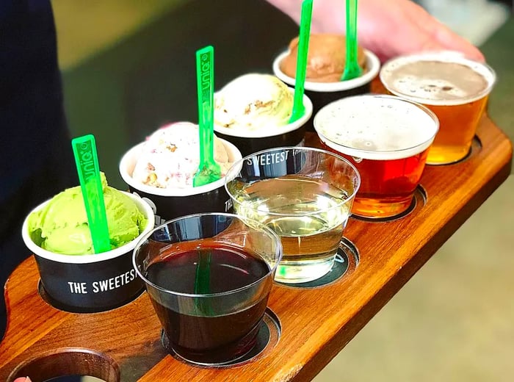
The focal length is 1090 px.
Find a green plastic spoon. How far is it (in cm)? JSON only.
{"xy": [206, 117], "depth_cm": 63.8}
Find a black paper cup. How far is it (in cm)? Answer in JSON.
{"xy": [90, 273], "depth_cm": 60.9}
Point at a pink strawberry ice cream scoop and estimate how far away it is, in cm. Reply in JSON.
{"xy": [175, 156], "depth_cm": 66.8}
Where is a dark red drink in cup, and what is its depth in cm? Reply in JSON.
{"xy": [208, 283], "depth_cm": 57.5}
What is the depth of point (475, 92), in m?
0.74
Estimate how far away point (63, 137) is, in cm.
83.6
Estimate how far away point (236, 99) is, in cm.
72.4
